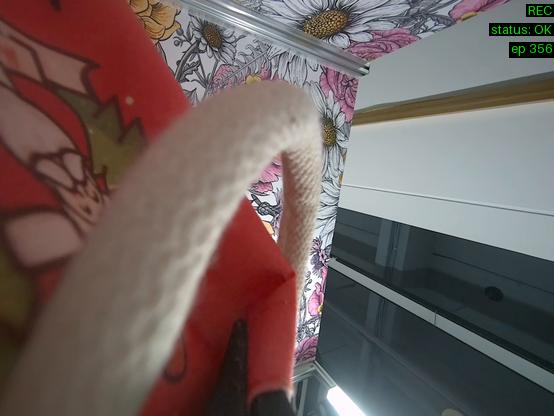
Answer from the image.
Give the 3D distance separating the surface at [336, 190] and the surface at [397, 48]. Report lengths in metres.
0.44 m
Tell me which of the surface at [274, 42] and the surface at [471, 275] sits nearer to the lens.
the surface at [274, 42]
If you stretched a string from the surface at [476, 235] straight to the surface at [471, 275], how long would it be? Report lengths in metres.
1.14 m
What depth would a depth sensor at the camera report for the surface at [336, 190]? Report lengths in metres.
0.90 m
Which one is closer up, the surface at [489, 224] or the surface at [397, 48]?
the surface at [397, 48]
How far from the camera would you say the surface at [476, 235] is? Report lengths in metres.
1.52 m
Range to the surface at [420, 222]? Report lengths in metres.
1.80 m
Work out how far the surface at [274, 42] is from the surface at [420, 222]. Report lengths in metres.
1.63 m
